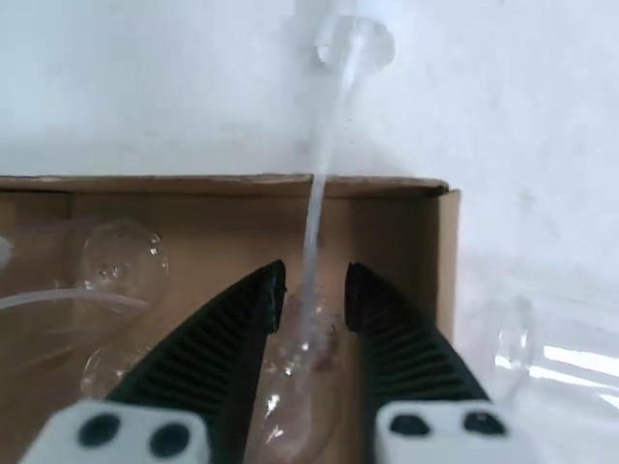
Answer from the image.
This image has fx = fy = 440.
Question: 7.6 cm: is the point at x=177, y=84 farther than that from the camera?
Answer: Yes

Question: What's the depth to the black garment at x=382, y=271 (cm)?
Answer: Not in frame

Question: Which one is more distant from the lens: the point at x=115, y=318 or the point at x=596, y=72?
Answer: point at x=115, y=318

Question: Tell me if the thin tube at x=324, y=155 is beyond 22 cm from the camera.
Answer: No

